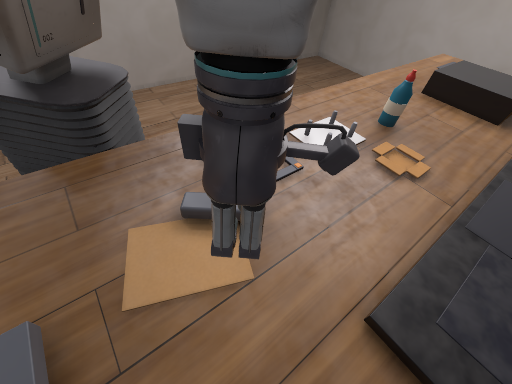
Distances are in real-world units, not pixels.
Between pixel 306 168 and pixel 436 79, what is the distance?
85.7 centimetres

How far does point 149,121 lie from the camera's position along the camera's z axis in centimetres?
202.5

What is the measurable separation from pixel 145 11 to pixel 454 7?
2888mm

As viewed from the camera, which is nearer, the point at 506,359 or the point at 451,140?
the point at 506,359

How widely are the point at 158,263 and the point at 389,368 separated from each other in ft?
1.345

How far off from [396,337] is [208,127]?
41.3 cm

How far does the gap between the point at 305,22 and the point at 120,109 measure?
923 mm

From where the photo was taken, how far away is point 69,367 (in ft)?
1.057

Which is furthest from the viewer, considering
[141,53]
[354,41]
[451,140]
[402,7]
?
[354,41]

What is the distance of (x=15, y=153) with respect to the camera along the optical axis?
82.5cm

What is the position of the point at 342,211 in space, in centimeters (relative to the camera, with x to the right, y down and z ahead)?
(20.5, 4.6, 55.6)

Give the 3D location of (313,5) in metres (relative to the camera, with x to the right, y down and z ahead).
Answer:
(0.023, -0.076, 0.096)

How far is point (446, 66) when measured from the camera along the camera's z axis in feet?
3.490

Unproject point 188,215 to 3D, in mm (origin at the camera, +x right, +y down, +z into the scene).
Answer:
(-141, 49, 488)

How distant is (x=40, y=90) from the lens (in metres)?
0.688

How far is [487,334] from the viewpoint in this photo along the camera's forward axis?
1.205 ft

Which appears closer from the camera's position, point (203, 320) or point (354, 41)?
point (203, 320)

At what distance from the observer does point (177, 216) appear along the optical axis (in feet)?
1.660

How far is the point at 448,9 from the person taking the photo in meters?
2.295

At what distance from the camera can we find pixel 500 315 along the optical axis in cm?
38.9

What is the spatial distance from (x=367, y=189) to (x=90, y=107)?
831 mm

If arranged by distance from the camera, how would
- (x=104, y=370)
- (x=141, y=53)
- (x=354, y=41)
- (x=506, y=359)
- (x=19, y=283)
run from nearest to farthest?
1. (x=104, y=370)
2. (x=506, y=359)
3. (x=19, y=283)
4. (x=141, y=53)
5. (x=354, y=41)
